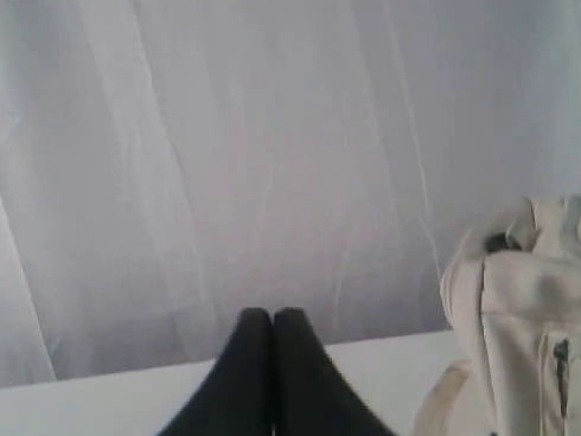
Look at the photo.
**Question:** Is the bag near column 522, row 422 on the left or right of the gripper as seen in the photo?
**Answer:** right

**Question:** Which one, up or down in the camera frame, makes the tool point straight at the bag?
**Answer:** down

**Question:** How far must I push the gripper forward so the fingertips line up with the bag? (Unit: mm) Leave out the unit.
**Answer:** 171

